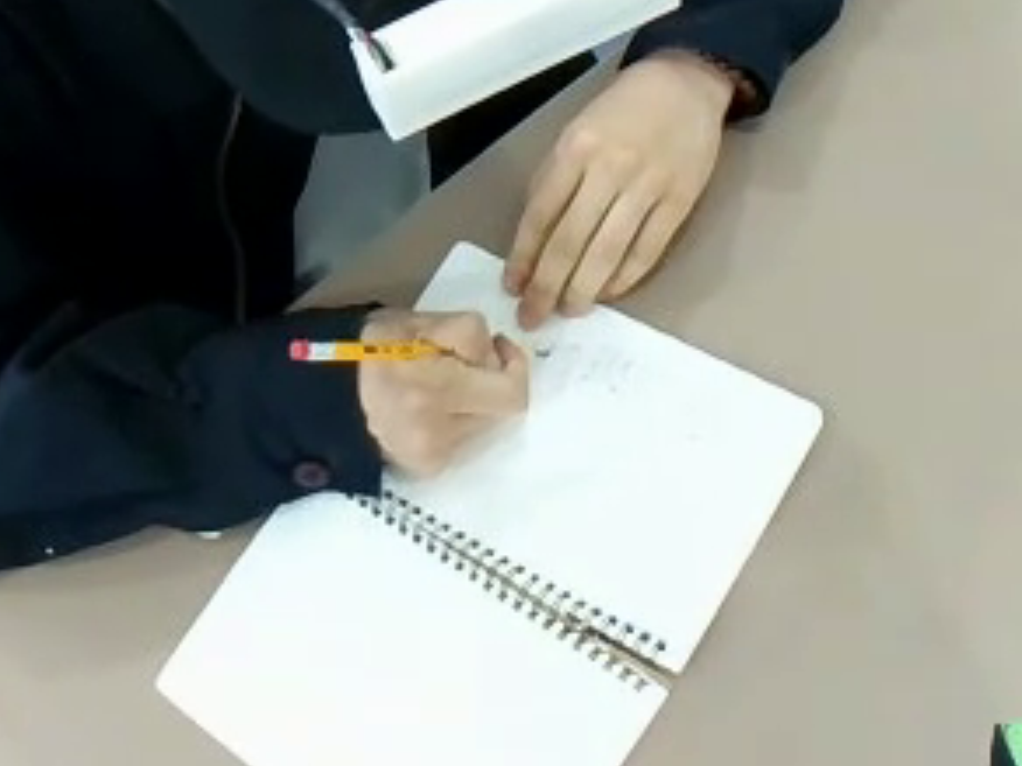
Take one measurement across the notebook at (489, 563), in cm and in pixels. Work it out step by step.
Real size ≈ 16.4 cm
Edge pixels: (387, 493), (671, 690)
Apparent size = √((671 − 387)² + (690 − 493)²) = 346 px
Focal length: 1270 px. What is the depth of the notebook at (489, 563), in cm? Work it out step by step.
Distance from the camera = focal length × real size ÷ apparent size = 1270 × 16.4 ÷ 346 = 60.2 cm
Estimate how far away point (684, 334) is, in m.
0.609
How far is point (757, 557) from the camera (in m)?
0.565
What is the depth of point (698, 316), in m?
0.611
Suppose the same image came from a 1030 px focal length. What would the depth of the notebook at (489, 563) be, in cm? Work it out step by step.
Distance from the camera = focal length × real size ÷ apparent size = 1030 × 16.4 ÷ 346 = 48.8 cm
